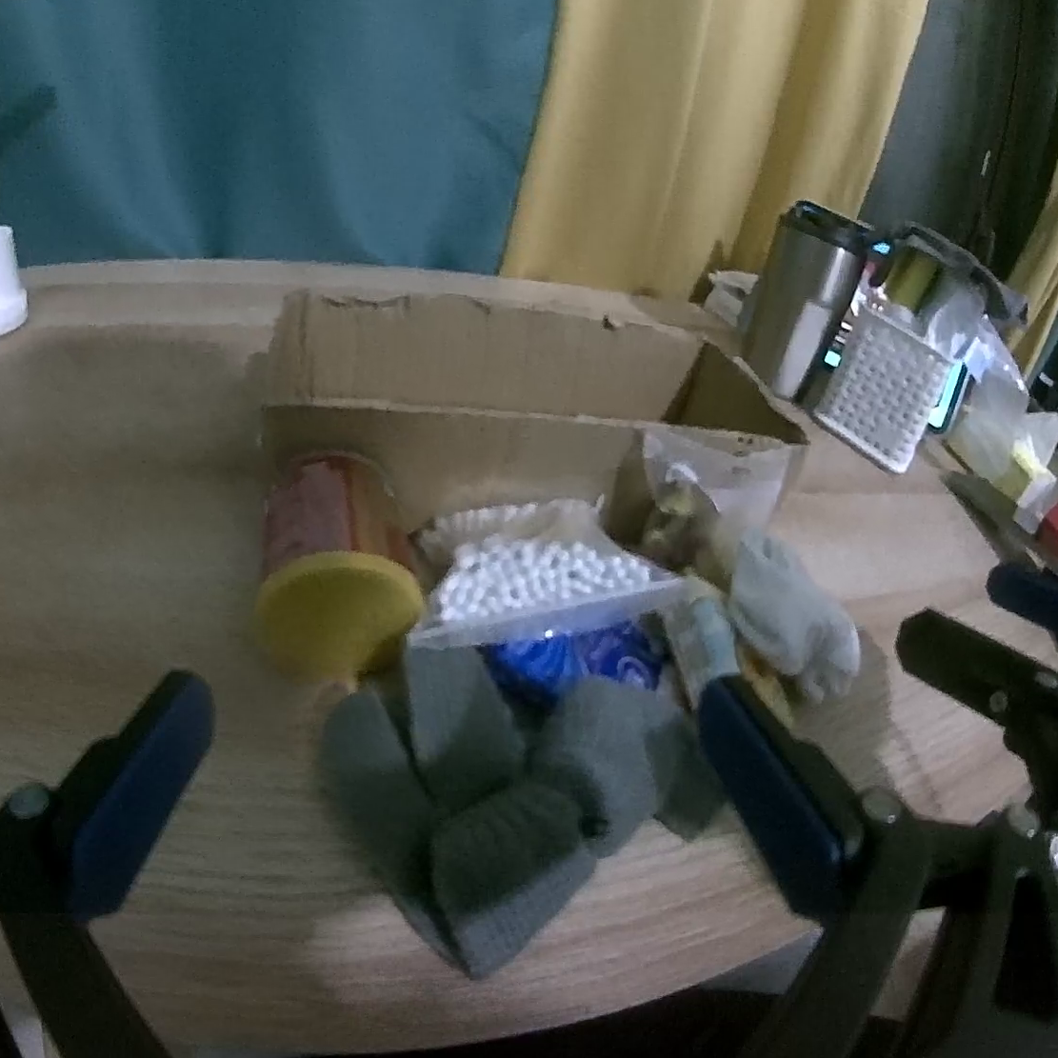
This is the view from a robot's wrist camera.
Question: Which is narrower when measured in real life, the white basket near (885, 388) or the yellow lid?
Answer: the yellow lid

Question: quick one: does the cardboard box near (361, 370) move right or left to get to the white basket near (885, 388)?
Answer: right

Question: Using the wrist camera's axes, express the position of the yellow lid near (335, 615) relative to the white basket near (885, 388) as left/right, up/down and forward/back distances. I need it in mm.
Answer: left by 388 mm, then down by 135 mm, then back by 188 mm

Question: to bring the yellow lid to the cardboard box near (361, 370), closer to camera or farther from camera?
Answer: farther

Question: Assuming the cardboard box near (361, 370) stays put, should the yellow lid be carried down or up in the picture to reach it?
Answer: up

